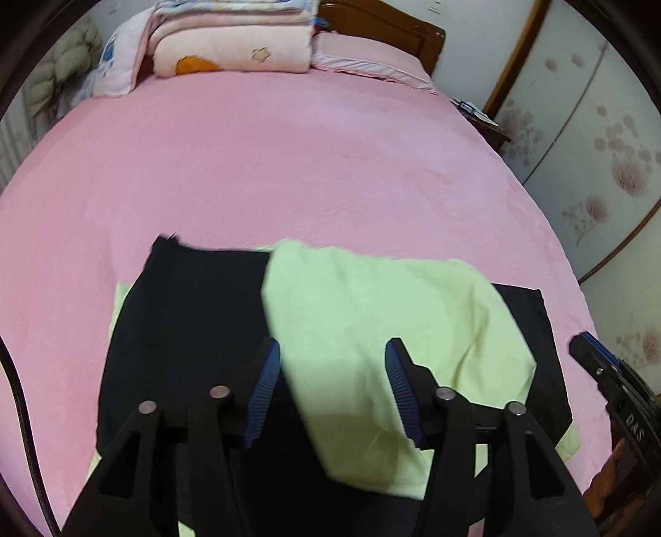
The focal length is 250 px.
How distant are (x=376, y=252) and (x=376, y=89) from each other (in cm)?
81.3

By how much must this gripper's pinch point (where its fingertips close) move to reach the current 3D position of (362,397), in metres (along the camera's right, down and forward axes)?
(0.025, 0.057, 0.054)

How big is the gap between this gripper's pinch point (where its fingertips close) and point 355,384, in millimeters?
78

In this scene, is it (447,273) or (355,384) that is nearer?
(355,384)

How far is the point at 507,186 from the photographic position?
1.804 feet

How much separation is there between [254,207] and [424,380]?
29.2 cm

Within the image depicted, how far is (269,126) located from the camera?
431 millimetres

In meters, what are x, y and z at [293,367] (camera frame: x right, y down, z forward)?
(-0.029, 0.068, 0.193)

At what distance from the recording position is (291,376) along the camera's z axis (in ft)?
0.62

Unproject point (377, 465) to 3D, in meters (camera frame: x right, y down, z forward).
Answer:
(0.037, 0.145, 0.160)

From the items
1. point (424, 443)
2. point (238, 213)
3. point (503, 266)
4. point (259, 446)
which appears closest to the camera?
point (424, 443)

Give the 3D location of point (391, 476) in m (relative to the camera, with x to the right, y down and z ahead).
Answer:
(0.048, 0.156, 0.156)

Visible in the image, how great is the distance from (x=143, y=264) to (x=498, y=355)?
41.4 cm

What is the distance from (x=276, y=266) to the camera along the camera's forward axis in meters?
0.24

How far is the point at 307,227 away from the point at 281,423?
220 mm

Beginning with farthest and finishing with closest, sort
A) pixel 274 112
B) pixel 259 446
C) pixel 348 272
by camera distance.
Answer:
pixel 274 112, pixel 348 272, pixel 259 446

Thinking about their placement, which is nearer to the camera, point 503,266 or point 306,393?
point 306,393

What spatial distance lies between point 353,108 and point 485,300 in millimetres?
586

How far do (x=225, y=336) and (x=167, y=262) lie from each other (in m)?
0.10

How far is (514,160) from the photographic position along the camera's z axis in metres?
1.22

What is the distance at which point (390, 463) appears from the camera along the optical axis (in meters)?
0.16

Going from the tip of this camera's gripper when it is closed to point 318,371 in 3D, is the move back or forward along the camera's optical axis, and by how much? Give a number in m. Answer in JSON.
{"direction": "forward", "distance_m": 0.063}

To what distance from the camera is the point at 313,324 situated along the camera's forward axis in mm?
213

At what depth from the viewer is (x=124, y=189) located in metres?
0.28

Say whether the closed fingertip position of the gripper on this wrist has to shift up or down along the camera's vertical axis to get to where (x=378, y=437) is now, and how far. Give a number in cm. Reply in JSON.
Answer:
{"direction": "down", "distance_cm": 8.7}

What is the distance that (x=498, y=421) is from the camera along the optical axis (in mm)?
62
